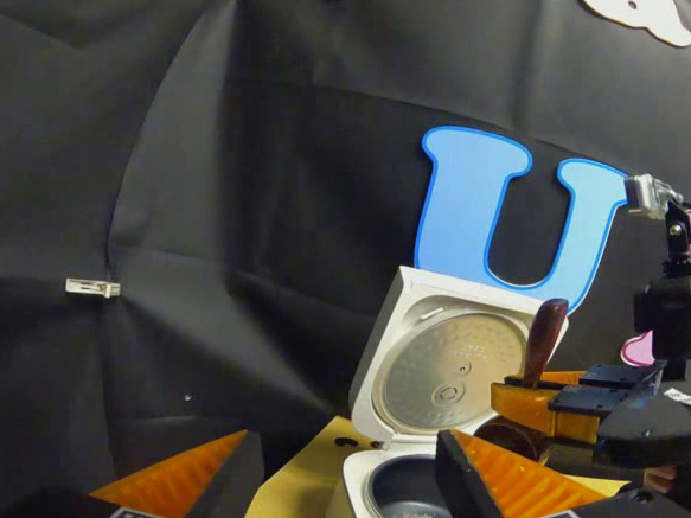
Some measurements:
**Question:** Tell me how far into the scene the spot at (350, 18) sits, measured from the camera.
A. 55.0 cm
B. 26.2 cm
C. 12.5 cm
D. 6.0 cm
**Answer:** A

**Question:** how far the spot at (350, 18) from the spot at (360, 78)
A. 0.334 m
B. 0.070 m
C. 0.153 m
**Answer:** C

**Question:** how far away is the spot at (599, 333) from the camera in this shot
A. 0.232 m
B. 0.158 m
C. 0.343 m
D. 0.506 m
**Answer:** D

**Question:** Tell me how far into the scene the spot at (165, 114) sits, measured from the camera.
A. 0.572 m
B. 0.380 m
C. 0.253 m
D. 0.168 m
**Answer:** A

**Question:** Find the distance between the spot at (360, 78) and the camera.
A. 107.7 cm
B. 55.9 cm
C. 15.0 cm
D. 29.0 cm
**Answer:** B

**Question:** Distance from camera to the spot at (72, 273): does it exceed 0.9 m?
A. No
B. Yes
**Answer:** A

